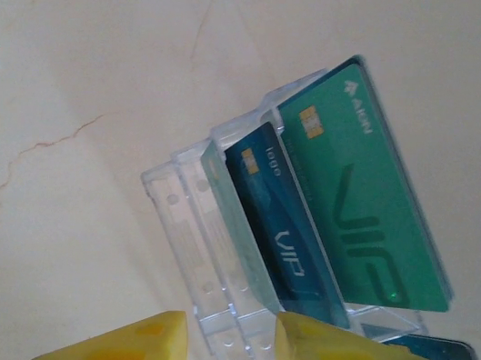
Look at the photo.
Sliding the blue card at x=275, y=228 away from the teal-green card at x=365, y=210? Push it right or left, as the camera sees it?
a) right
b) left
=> b
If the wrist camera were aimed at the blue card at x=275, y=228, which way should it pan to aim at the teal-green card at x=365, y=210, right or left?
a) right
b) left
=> a
